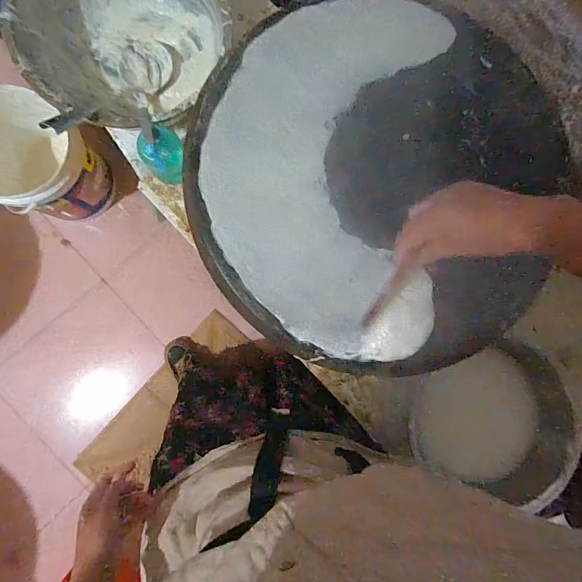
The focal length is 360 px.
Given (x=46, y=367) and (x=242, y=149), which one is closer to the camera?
(x=242, y=149)

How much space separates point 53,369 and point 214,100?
137.3cm

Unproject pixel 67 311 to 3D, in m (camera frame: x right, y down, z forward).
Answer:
(-0.845, 0.073, 1.415)

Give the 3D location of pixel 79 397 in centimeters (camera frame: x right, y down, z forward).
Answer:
(-85.8, 42.7, 152.8)

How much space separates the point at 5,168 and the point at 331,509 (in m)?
1.379

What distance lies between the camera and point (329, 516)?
32.1 cm

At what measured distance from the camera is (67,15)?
74.4 centimetres

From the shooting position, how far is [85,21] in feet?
2.473

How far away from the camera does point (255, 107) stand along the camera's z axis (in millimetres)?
481

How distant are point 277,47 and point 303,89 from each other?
68 millimetres

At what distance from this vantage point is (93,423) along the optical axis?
5.106ft

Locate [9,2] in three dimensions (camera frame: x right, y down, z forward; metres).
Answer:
(-0.499, -0.516, 0.645)

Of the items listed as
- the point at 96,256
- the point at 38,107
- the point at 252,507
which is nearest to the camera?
the point at 252,507

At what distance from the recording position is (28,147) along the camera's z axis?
119.2 cm

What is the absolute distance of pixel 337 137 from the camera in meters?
0.482

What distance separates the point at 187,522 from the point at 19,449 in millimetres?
1326

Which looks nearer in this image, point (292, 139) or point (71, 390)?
point (292, 139)

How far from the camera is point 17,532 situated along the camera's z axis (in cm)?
131.3

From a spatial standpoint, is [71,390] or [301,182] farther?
[71,390]

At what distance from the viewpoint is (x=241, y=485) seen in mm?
464

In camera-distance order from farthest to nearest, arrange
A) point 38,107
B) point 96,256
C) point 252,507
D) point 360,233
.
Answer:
point 96,256
point 38,107
point 360,233
point 252,507

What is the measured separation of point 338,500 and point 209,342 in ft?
3.603

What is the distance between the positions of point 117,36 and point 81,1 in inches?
3.25
